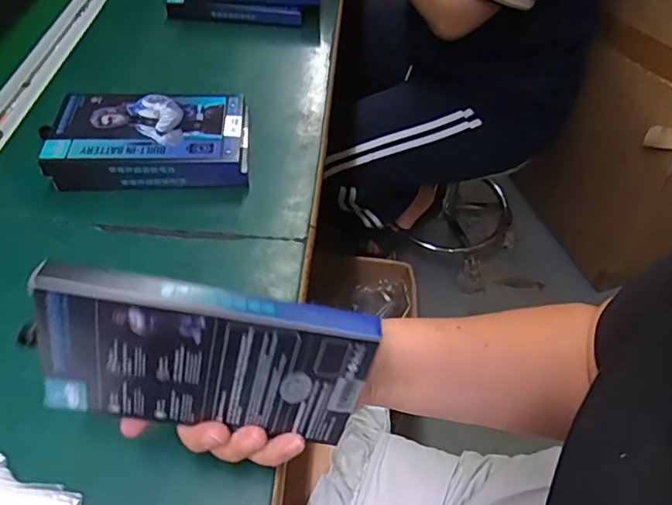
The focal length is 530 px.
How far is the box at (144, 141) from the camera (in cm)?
48.3
